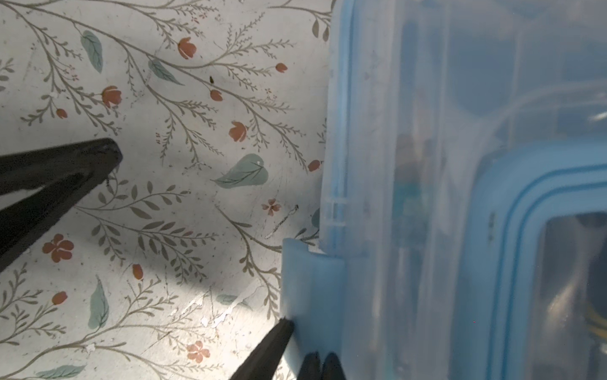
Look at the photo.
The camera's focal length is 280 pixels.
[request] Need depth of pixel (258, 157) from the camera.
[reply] The estimated depth of pixel (258, 157) from the camera is 18.7 centimetres.
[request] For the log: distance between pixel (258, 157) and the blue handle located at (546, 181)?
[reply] In the real scene, pixel (258, 157) and the blue handle located at (546, 181) are separated by 15.1 centimetres, point to point.
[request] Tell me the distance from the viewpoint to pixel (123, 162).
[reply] In this image, the depth of pixel (123, 162) is roughly 18.6 centimetres.
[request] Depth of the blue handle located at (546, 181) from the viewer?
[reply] The camera is separated from the blue handle located at (546, 181) by 6.6 centimetres.
